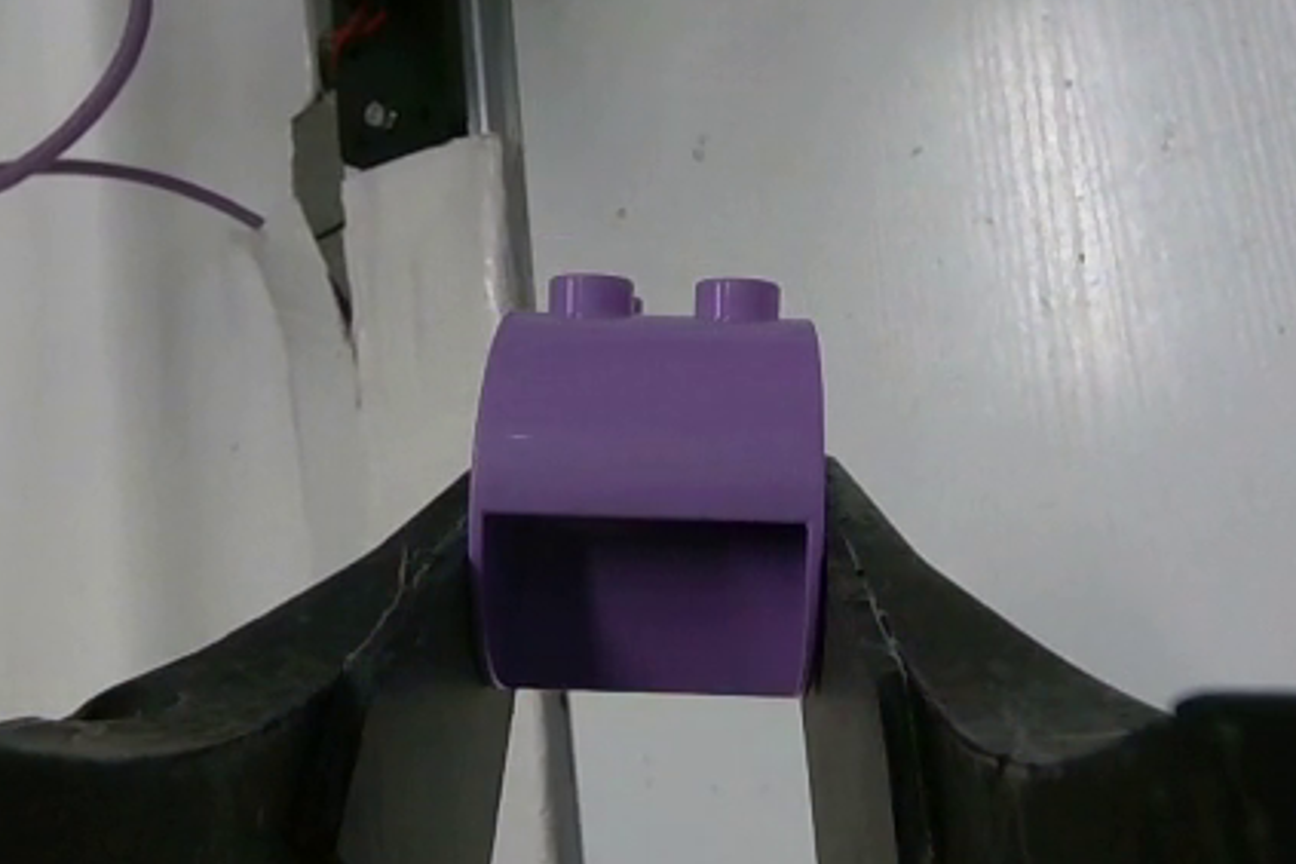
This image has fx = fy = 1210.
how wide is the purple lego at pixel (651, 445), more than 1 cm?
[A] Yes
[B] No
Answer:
[A] Yes
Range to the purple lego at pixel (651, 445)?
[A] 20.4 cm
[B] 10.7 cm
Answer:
[B] 10.7 cm
